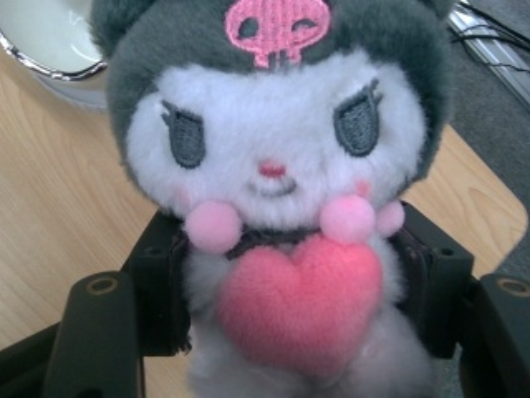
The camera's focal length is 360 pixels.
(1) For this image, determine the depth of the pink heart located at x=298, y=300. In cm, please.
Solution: 6.5 centimetres.
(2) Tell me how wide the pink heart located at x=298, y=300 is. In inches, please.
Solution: 1.1 inches.
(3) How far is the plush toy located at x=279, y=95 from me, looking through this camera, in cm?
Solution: 6.4 centimetres.
